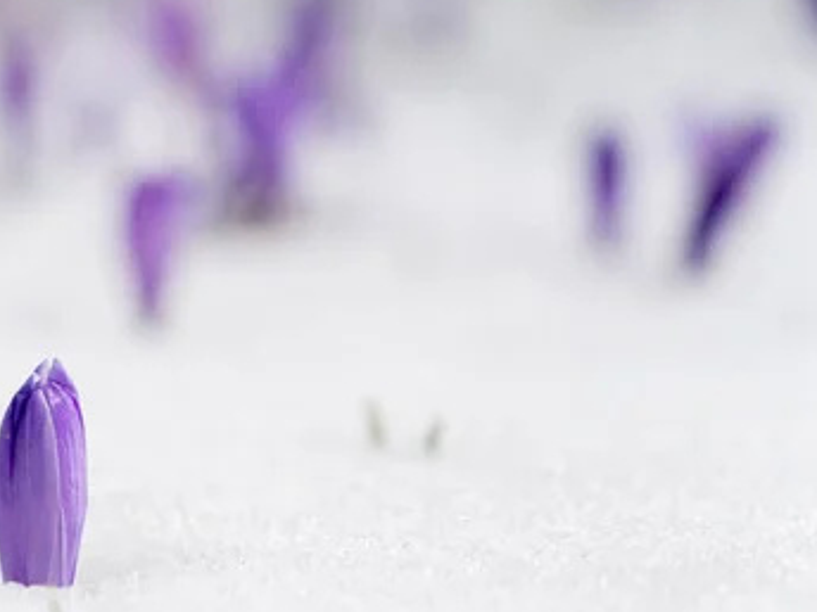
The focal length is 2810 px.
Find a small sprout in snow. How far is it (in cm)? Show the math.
Position in the image: (41, 482)
Edge pixels: (36, 584), (48, 359)
Size in the image = √((48 − 36)² + (584 − 359)²) = 225 px
True size ≈ 3.6 cm
Distance = focal length × true size / size in the image = 2810 × 3.6 / 225 = 45.0 cm
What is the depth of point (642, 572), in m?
0.445
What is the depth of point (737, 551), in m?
0.454
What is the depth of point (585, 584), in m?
0.441
